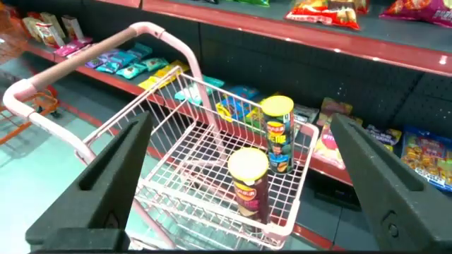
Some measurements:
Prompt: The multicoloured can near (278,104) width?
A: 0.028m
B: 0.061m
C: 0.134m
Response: B: 0.061m

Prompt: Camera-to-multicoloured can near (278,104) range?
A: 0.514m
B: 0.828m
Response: A: 0.514m

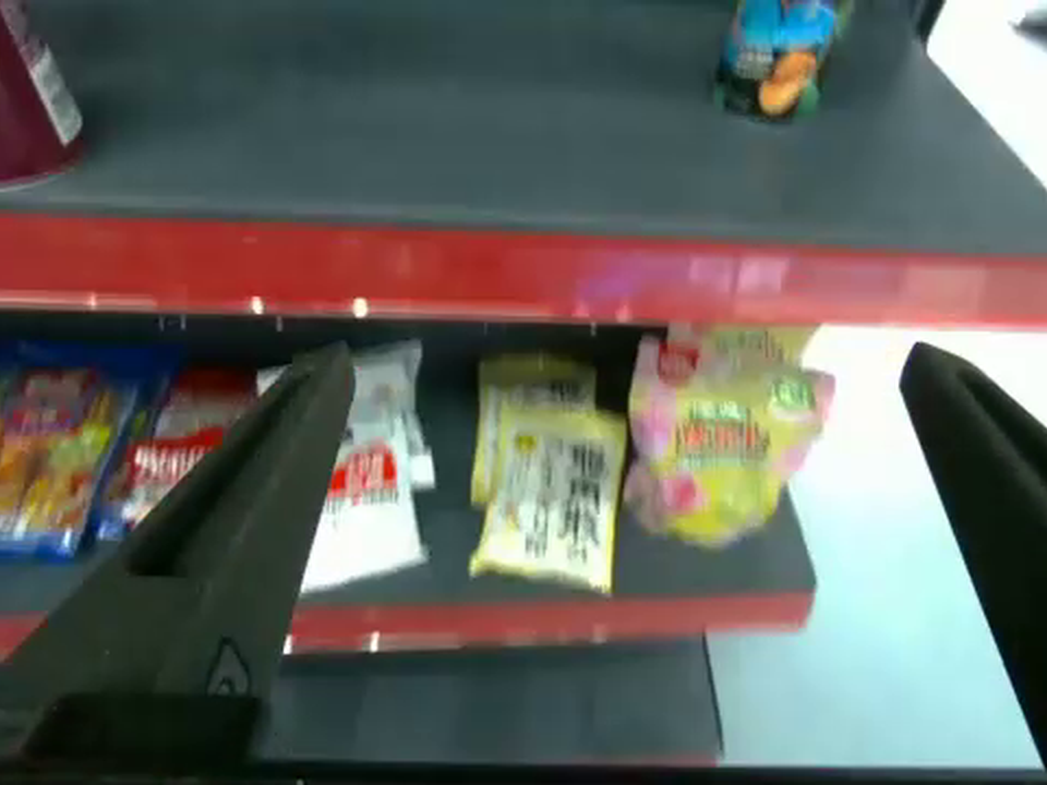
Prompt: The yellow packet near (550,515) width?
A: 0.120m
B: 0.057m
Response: A: 0.120m

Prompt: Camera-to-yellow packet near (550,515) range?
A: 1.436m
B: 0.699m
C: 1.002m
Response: B: 0.699m

